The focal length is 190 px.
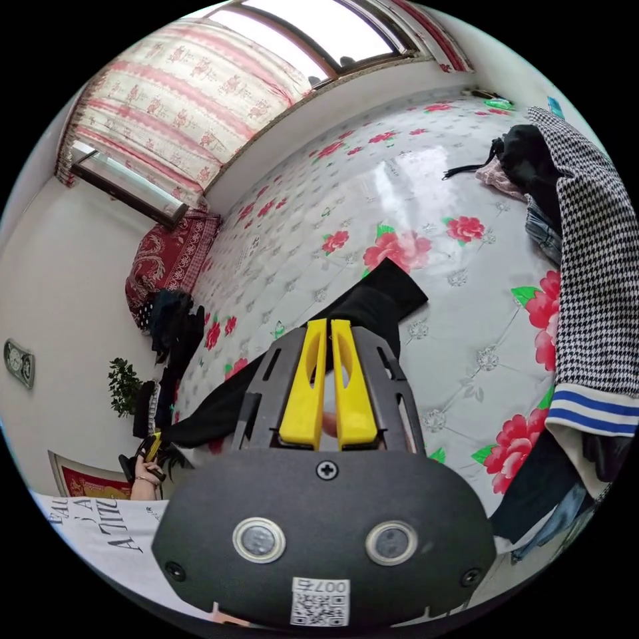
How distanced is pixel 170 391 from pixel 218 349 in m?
0.646

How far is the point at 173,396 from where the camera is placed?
936mm

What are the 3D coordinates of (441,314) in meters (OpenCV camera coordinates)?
(0.218, -0.020, 0.296)

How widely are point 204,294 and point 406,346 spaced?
1.320 m

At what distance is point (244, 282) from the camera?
2.614 feet

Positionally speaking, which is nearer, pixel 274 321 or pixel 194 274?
pixel 274 321

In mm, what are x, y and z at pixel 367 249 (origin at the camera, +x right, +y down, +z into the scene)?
(119, -194, 448)

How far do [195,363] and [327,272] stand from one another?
85.0 cm

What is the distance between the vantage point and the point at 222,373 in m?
0.646

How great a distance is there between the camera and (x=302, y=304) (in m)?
0.511

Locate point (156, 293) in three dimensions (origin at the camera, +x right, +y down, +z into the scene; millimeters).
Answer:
(-1432, -283, 1245)

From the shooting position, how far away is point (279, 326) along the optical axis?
21.08 inches

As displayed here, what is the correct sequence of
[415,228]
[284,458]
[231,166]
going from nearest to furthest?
[284,458]
[415,228]
[231,166]

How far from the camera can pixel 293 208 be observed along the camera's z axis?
0.805m

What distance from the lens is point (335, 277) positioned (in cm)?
47.6

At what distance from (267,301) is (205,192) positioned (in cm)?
183.5

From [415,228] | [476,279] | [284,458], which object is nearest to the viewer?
[284,458]

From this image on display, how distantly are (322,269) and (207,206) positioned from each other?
77.49 inches

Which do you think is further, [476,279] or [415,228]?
[415,228]

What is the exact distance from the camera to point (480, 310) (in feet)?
0.834

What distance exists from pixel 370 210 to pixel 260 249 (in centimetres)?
55.0

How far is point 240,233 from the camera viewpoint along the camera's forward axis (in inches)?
46.05

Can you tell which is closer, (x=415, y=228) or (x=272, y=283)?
(x=415, y=228)
